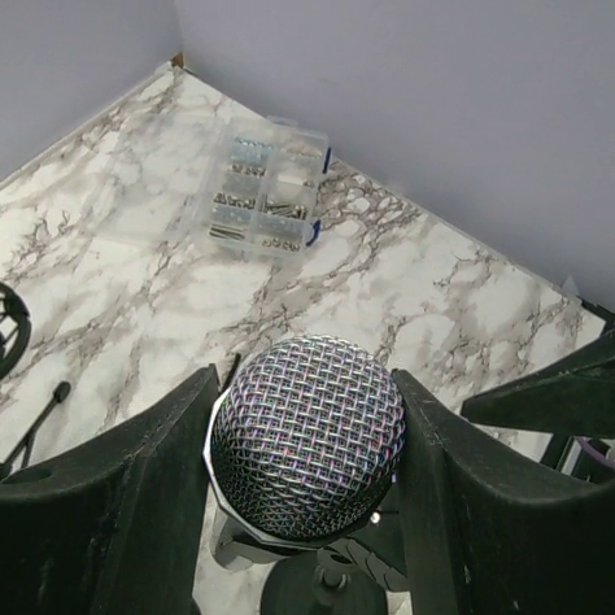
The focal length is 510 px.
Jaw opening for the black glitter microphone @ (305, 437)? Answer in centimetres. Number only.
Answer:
4.6
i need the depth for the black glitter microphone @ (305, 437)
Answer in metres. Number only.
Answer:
0.118
